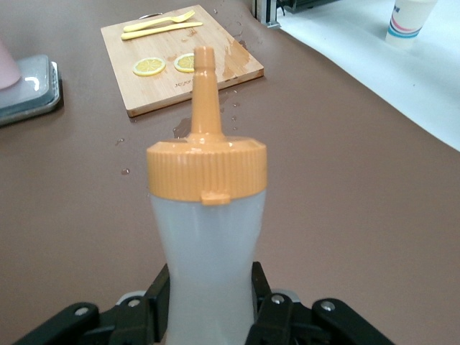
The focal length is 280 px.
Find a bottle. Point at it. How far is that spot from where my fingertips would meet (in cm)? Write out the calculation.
Where the fingertips would meet: at (213, 275), depth: about 16.4 cm
Bottle: at (208, 175), depth: about 10.9 cm
Ahead = object depth - fingertip depth = 10.9 - 16.4 = -5.5 cm
Right of the fingertips: about 0.2 cm
Down from the fingertips: about -5.9 cm
Distance = sqrt(ahead^2 + right^2 + down^2) = sqrt((-5.5)^2 + 0.2^2 + (-5.9)^2) = 8.1 cm
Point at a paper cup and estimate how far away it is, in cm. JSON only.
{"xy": [410, 14], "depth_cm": 49.9}
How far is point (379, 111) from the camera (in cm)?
41.1
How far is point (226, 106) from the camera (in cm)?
44.2
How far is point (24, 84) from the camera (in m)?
0.45
